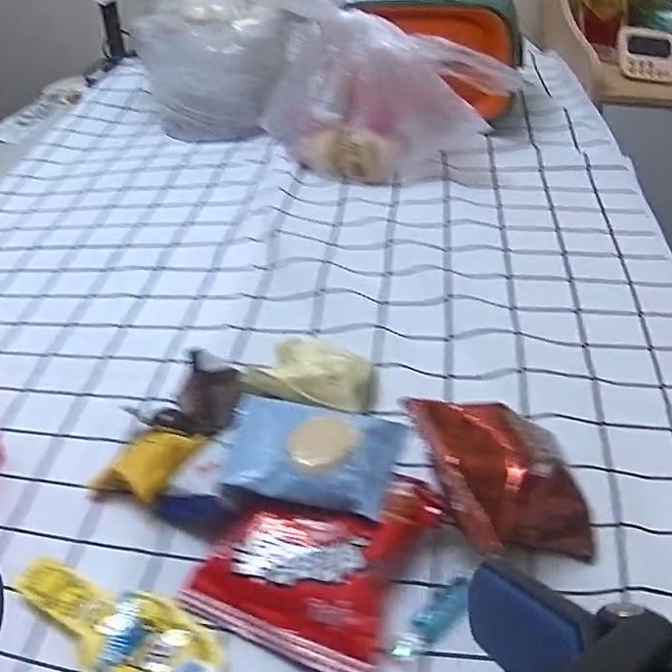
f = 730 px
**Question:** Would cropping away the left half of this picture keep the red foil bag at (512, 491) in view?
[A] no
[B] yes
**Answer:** [B]

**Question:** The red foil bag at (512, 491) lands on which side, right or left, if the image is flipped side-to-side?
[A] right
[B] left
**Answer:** [B]

